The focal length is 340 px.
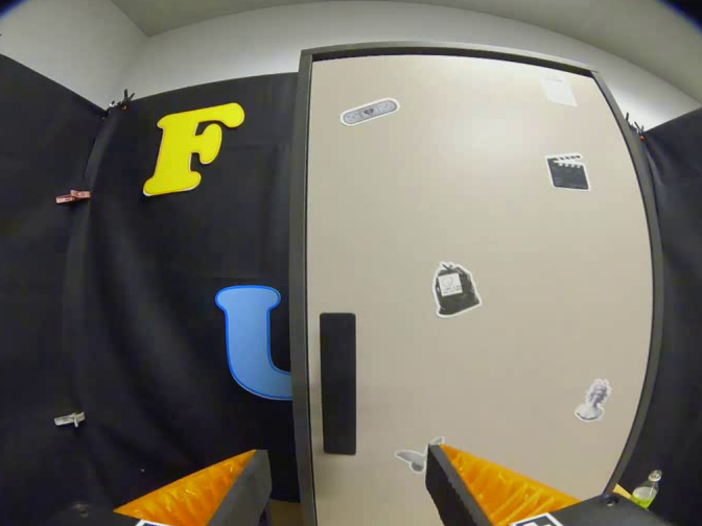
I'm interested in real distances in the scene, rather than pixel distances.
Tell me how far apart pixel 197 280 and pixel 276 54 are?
896 mm

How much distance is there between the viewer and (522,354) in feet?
0.883

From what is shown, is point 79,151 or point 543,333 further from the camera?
point 79,151

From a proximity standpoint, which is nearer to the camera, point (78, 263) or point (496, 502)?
point (496, 502)

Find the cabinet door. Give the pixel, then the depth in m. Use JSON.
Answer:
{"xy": [474, 315], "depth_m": 0.281}

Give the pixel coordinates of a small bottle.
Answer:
[645, 487]

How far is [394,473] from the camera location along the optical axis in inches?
10.55

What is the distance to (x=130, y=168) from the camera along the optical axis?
2.663ft

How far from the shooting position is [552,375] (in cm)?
26.1

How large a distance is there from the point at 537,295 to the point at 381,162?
7.93 inches

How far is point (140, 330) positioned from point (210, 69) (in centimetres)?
99.5

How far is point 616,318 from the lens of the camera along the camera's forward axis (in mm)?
255

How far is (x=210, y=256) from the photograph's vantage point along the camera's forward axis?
2.549ft

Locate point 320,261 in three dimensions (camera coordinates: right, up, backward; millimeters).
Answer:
(-28, 2, -308)

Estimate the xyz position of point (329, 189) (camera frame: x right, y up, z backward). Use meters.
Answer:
(-0.020, 0.081, -0.318)

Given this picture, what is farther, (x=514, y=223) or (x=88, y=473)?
(x=88, y=473)

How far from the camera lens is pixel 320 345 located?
0.295m

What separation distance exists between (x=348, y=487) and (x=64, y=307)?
93.8 cm

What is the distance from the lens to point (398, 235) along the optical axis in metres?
0.302
